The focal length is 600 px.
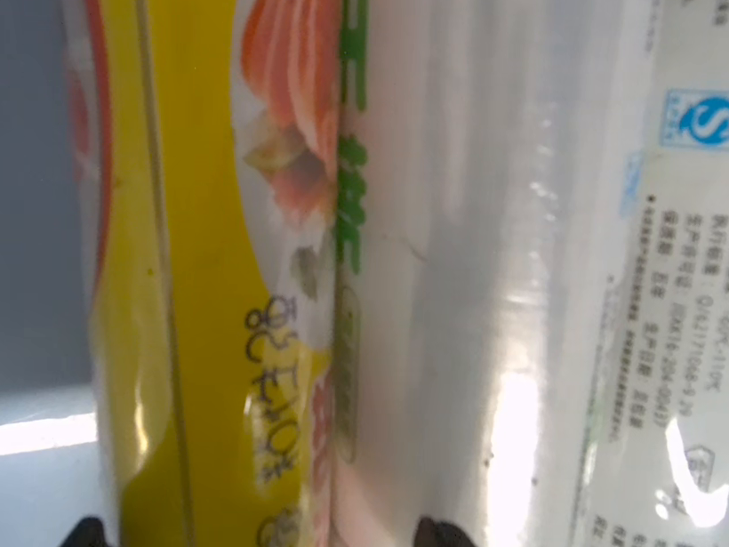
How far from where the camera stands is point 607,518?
4.61 inches

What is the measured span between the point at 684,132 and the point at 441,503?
61 millimetres

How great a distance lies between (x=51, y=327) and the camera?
0.331 feet

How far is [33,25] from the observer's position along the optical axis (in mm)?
84

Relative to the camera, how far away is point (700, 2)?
8.8cm

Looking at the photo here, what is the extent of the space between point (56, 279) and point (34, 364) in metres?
0.016

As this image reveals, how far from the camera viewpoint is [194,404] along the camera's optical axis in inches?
2.80

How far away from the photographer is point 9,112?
0.087 m

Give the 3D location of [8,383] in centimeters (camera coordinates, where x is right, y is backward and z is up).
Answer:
(-6.4, -10.1, -1.9)

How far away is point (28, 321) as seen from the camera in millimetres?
99

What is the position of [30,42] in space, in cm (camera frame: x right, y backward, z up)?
(-5.3, -8.5, 3.4)

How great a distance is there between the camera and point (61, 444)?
0.109 meters

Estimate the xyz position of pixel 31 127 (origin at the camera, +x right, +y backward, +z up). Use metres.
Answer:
(-0.054, -0.089, 0.022)

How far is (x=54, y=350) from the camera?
0.103m
